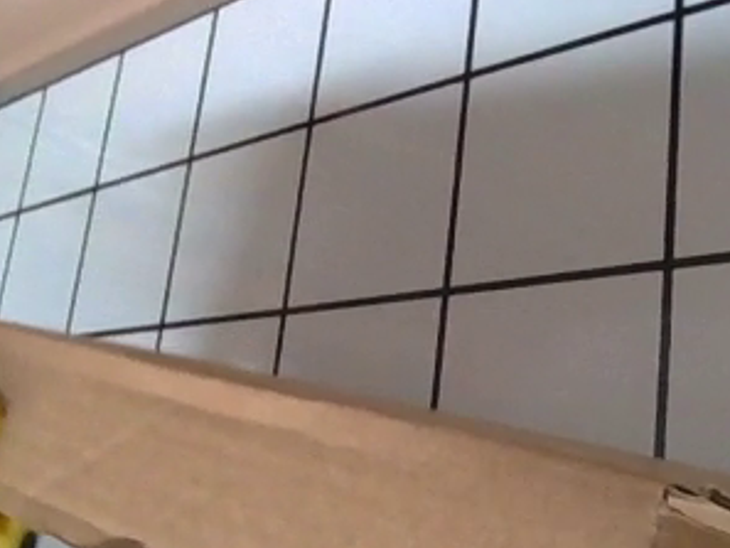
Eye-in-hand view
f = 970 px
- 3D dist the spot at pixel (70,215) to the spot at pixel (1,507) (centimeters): 42.3
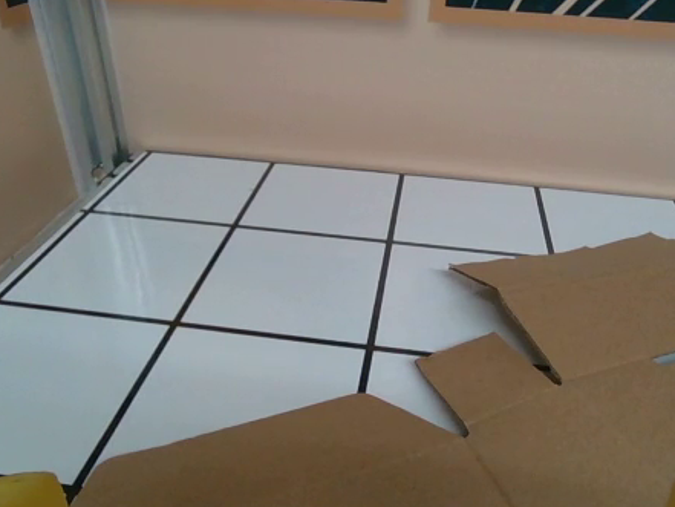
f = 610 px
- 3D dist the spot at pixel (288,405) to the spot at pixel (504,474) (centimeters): 9.5
